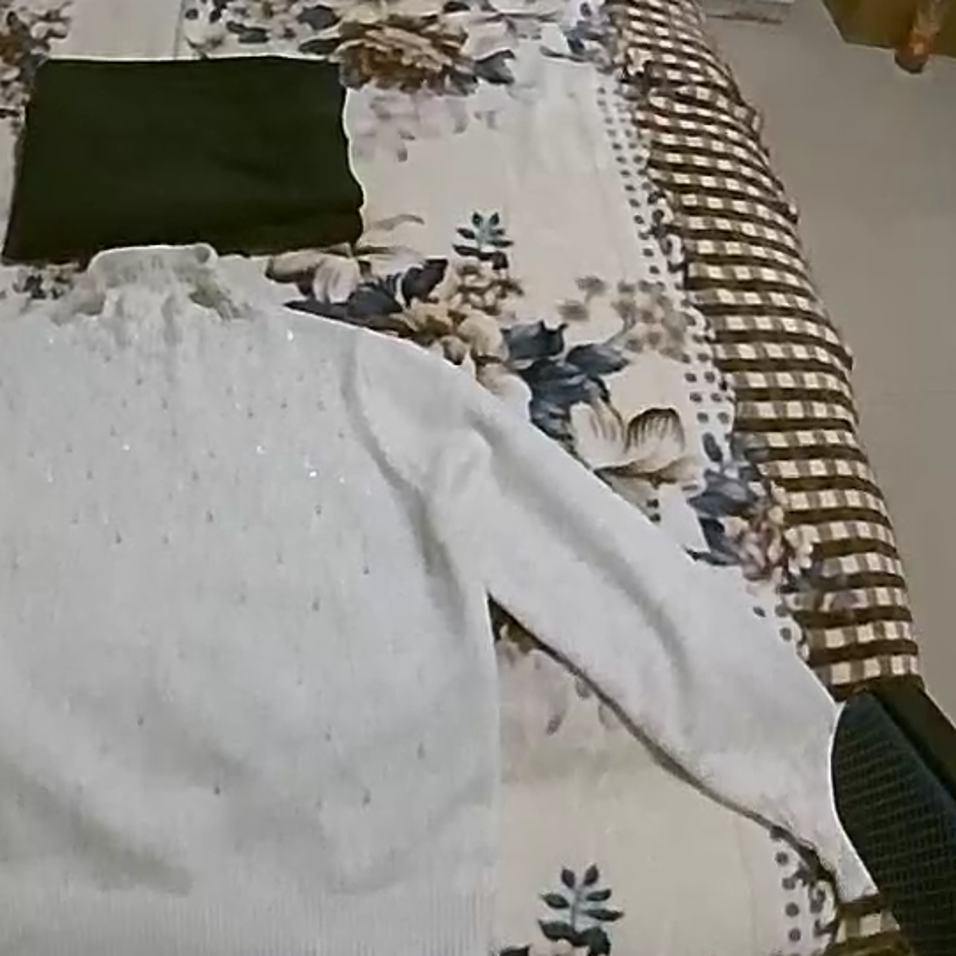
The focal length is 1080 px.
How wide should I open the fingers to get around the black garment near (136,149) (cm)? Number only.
29.9
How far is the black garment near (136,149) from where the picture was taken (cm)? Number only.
93.6
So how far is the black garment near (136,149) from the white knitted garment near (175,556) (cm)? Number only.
38.9
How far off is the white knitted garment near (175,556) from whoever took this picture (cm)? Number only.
74.6
